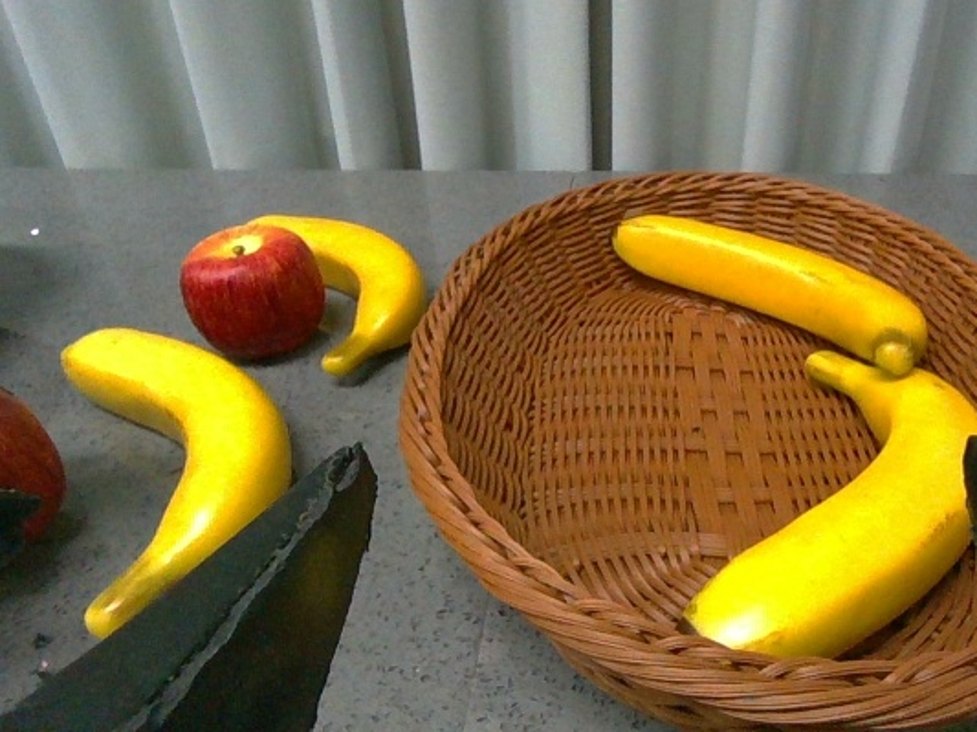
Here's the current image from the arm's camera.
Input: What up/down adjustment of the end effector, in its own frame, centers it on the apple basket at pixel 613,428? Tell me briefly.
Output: Move 14.7 cm down.
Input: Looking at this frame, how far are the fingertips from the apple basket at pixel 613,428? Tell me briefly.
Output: Approximately 23.5 cm.
